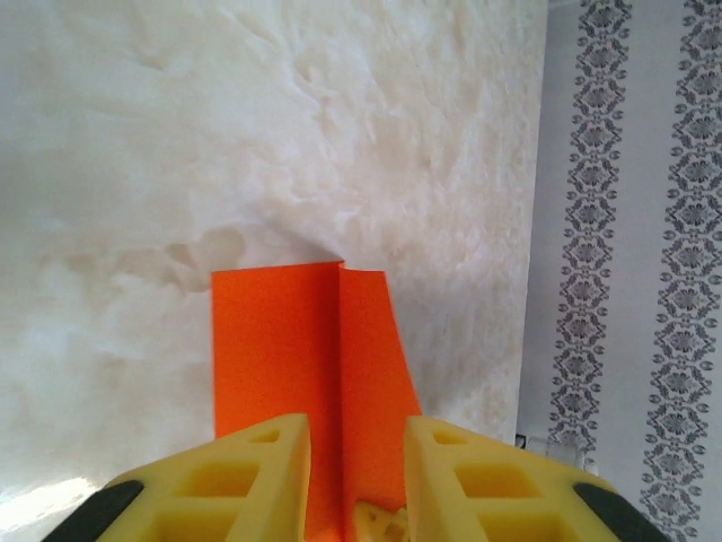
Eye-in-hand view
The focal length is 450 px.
Estimate depth: the spot at (344, 73). (Unit: cm) Roughly is fine. Answer: 26 cm from the camera.
Estimate the camera's range to the spot at (538, 347). (Unit: cm) Roughly is fine. Answer: 73 cm or so.
Need the camera-distance difference: the spot at (377, 133) minus the spot at (93, 239). (Unit: cm) Roughly is fine. Answer: It's 14 cm farther away.
